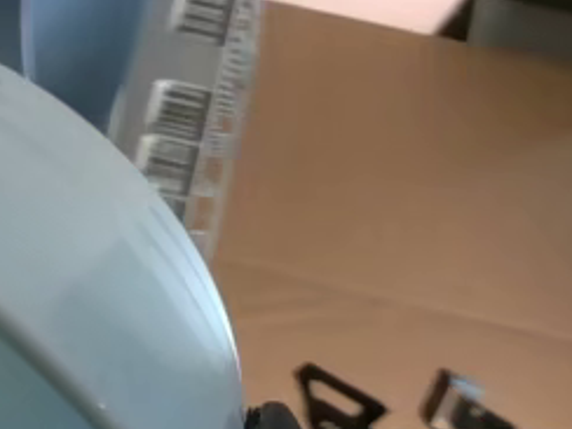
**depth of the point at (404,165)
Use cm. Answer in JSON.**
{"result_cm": 117.1}

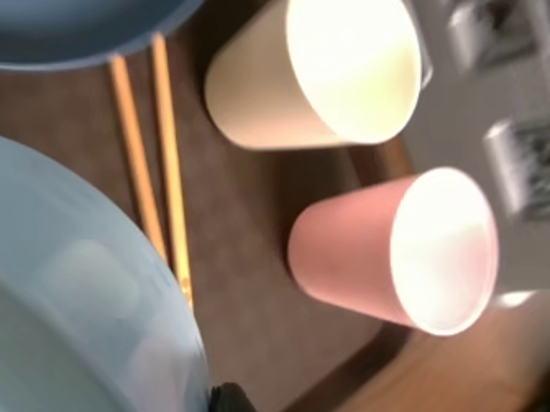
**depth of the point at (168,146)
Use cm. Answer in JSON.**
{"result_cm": 25.9}

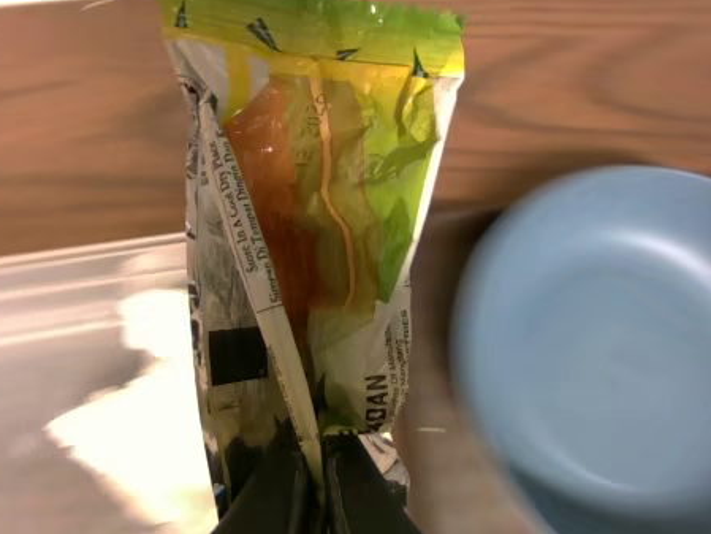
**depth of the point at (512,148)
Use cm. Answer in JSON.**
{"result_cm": 33.0}

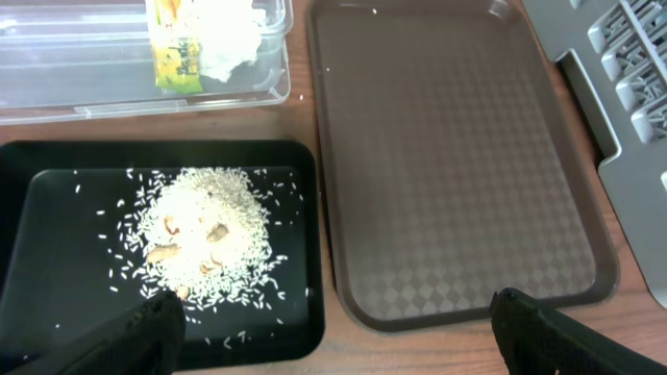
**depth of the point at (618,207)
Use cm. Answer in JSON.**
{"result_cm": 38.2}

